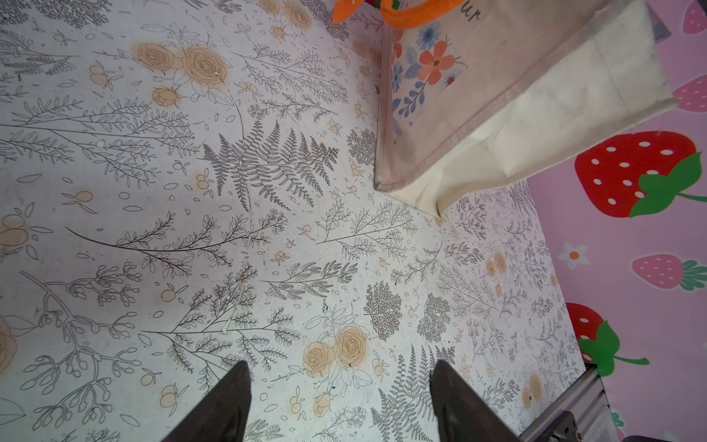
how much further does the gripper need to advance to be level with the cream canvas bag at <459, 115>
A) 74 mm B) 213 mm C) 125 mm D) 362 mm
B
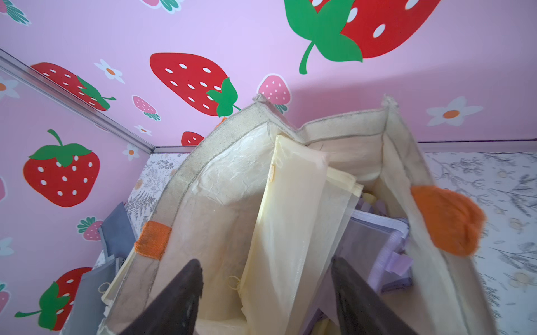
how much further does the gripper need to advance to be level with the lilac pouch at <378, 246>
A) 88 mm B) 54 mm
A
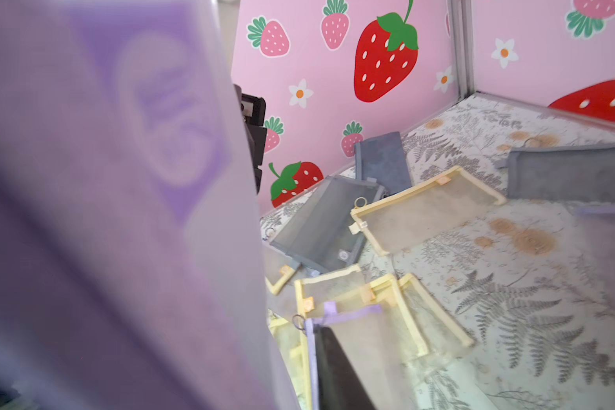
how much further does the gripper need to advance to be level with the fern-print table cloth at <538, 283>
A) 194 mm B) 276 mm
A
